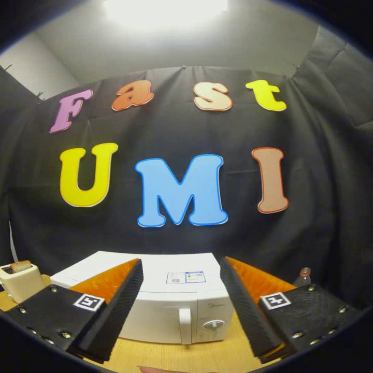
Which one is closer up, pixel <100, 112> or pixel <189, 223>?
Answer: pixel <189, 223>
Could you work out the distance between pixel <307, 179> and pixel <267, 145> in centimeters? Number only.
Answer: 24.7
how far away is pixel <248, 249> from the camera in this shot
In centimeters, please. Number only.
Answer: 56.7
What depth does the camera see pixel <307, 179> at in centimeters? Number only.
Answer: 60.1
